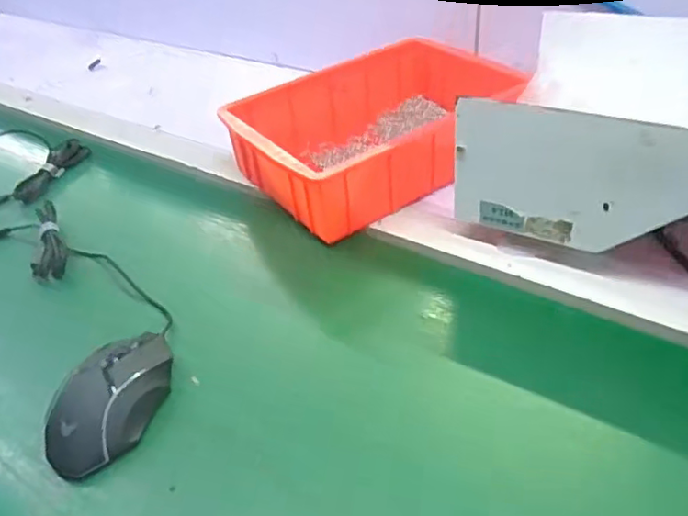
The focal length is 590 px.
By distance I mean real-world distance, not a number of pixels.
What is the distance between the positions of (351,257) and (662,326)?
28.3cm

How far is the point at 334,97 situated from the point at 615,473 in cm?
51.2

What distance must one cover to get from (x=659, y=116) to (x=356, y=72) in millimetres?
349

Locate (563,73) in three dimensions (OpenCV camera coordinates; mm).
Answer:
(231, -194, 618)

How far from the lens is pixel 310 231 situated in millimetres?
592

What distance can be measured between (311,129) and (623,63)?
1.159ft

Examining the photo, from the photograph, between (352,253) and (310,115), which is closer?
(352,253)

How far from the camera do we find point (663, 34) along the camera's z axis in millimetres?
553

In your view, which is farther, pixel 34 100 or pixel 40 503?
pixel 34 100

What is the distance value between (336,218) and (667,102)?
0.340 metres

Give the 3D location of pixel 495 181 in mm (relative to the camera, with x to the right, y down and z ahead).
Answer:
(131, -66, 509)

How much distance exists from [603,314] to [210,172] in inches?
18.65

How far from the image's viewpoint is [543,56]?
24.67 inches

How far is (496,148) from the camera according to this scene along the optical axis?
1.611 ft

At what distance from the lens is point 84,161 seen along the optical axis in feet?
2.511

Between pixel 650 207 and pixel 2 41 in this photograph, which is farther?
pixel 2 41

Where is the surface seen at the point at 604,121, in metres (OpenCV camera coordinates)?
(0.193, -0.101, 0.435)

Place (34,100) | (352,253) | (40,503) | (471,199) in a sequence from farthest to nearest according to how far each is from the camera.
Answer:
(34,100) → (352,253) → (471,199) → (40,503)

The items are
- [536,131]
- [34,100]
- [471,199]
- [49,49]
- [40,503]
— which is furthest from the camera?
[49,49]

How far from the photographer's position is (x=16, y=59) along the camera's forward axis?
1.120 metres

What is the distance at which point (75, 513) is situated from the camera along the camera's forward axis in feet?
1.331

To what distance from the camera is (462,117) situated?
0.487 metres

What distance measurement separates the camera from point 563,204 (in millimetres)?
485
